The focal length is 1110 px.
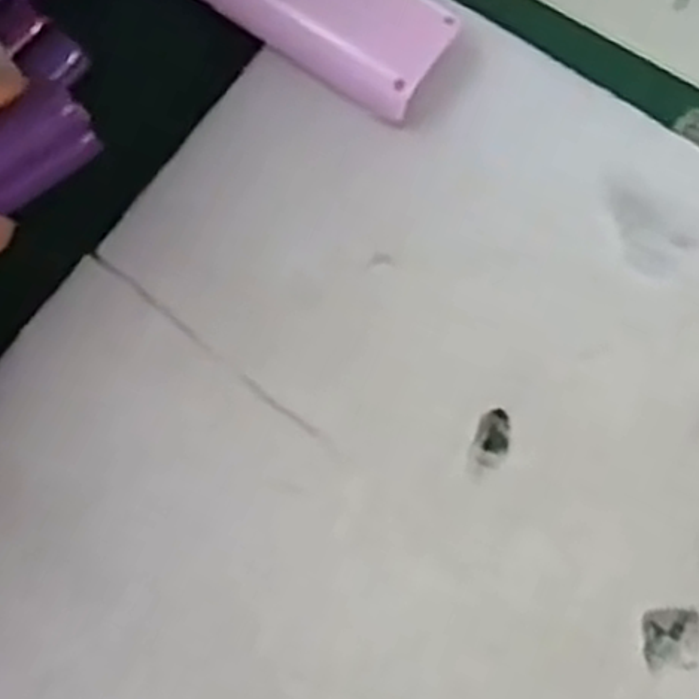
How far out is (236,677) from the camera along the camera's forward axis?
1.078 ft

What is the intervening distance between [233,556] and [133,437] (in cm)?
4.6

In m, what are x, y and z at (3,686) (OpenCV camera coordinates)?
(-0.096, 0.093, 0.335)

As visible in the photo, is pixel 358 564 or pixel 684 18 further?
pixel 684 18

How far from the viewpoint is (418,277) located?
1.150 feet

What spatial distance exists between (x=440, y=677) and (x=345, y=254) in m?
0.128

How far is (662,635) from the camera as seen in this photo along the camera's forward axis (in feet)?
1.060

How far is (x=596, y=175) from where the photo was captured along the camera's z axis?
1.160ft

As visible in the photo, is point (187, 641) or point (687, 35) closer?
point (187, 641)

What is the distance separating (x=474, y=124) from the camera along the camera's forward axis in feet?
1.173

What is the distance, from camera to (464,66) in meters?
0.360

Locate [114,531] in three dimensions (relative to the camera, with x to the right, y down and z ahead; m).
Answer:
(-0.068, 0.052, 0.340)

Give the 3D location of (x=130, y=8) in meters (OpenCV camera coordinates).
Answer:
(-0.082, -0.128, 0.412)

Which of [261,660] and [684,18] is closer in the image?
[261,660]

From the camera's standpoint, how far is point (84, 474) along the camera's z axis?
343 mm

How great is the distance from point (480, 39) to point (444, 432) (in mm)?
131

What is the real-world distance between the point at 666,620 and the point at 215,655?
0.129 meters

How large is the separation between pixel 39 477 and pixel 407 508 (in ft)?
0.359

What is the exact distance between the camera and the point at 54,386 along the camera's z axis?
0.350 m

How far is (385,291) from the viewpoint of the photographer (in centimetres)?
35.0

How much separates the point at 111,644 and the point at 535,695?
0.120m
